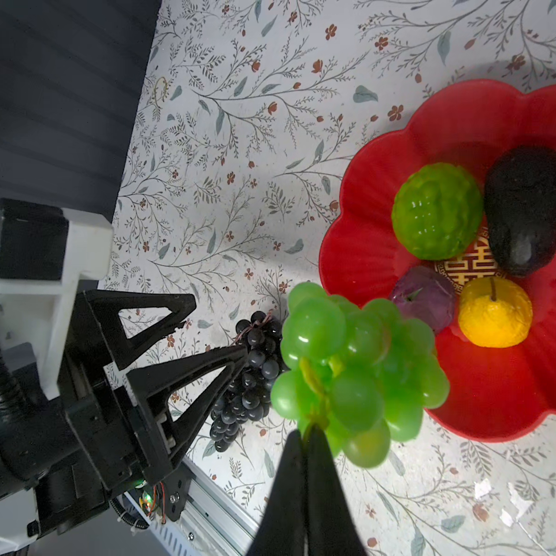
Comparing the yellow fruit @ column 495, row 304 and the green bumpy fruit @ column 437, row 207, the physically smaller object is the yellow fruit.
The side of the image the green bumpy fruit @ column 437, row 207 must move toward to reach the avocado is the right.
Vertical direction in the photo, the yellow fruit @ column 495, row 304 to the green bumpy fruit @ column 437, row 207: up.
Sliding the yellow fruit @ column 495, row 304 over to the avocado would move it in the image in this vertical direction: up.
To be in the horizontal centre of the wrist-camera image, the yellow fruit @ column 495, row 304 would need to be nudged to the left.
